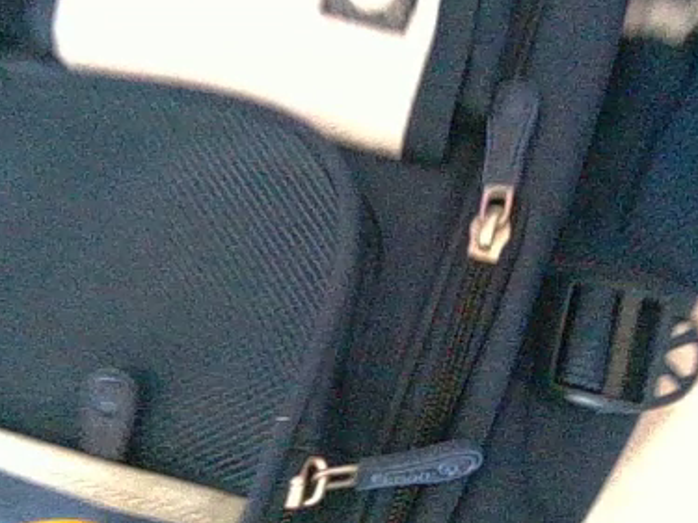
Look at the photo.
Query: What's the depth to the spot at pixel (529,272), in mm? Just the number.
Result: 180
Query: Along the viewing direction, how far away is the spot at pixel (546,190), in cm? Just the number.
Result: 18.4
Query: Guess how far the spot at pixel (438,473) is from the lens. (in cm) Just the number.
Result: 16.9
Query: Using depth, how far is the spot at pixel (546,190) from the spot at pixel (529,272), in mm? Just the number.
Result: 22
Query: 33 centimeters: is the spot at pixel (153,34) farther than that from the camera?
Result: No
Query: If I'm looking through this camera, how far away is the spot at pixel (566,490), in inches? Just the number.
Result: 7.1
